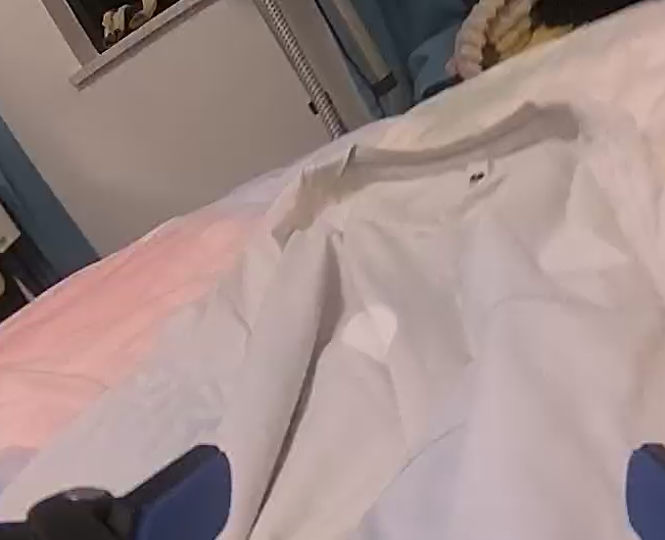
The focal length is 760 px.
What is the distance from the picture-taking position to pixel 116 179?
193.7cm

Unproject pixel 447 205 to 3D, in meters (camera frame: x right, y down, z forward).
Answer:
(0.070, -0.039, 0.460)

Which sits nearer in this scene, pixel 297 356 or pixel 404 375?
pixel 404 375

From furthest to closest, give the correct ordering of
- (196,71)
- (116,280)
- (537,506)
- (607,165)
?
(196,71)
(116,280)
(607,165)
(537,506)

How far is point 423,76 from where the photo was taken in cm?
141.0

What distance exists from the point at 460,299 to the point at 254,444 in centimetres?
11.6

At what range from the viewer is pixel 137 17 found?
1.72 metres

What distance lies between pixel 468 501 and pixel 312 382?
144mm

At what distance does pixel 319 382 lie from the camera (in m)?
0.37

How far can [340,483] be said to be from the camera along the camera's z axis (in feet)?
0.98

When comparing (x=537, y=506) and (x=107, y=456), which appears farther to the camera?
(x=107, y=456)

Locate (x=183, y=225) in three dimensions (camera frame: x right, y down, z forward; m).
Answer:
(-0.136, -0.041, 0.686)

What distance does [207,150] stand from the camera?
184.6 cm

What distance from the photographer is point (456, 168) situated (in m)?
0.50

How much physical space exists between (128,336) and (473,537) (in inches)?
15.53

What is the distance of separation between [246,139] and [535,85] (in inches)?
51.47

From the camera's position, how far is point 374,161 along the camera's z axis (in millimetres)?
525

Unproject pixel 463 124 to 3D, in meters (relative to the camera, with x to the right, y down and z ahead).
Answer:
(0.098, -0.112, 0.568)

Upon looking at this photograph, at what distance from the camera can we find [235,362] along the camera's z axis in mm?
440

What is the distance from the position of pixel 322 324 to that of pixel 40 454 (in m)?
0.22

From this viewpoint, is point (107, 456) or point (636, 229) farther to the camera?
point (107, 456)

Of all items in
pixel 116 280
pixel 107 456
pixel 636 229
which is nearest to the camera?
pixel 636 229

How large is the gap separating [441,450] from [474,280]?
86mm
